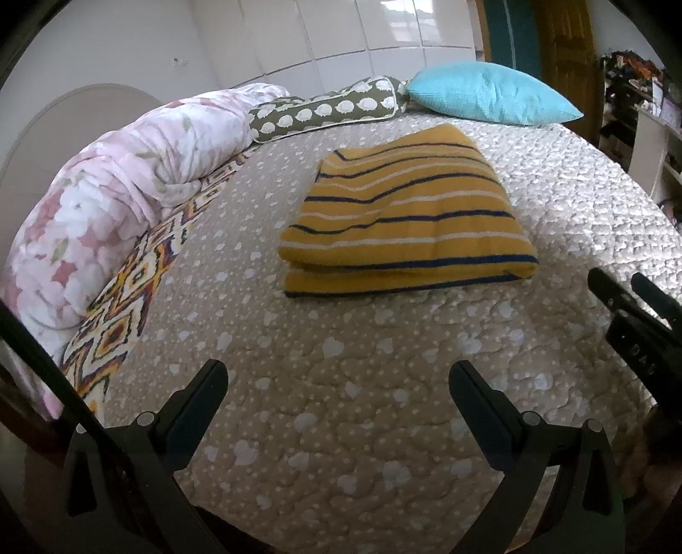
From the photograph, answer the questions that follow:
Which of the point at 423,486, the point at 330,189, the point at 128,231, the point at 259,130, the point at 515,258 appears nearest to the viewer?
the point at 423,486

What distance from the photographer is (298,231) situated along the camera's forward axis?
0.216 m

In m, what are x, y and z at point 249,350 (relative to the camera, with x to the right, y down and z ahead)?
(-0.072, 0.051, 0.200)

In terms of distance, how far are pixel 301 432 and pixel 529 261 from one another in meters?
0.195

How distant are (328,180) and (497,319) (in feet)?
0.675

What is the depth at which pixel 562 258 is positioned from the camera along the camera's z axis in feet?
0.595

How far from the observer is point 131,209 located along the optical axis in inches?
15.67

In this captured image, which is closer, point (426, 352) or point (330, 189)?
point (426, 352)

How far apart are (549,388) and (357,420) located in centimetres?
13.1

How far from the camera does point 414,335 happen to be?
0.179 meters

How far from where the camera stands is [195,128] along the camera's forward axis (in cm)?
46.1

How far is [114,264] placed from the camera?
1.237 feet

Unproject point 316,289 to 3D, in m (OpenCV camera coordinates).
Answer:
(-0.018, 0.002, 0.214)

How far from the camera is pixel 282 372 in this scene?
0.180m

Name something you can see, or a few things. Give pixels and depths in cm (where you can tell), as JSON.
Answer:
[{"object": "olive patterned bolster", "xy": [328, 111], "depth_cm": 52.2}, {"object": "rumpled pink floral duvet", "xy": [106, 205]}, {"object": "folded sweater", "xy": [404, 213], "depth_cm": 20.3}]

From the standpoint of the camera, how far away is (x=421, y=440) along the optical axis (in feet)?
0.426

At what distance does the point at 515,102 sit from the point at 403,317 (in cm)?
56.4

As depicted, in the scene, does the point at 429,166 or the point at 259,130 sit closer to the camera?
the point at 429,166
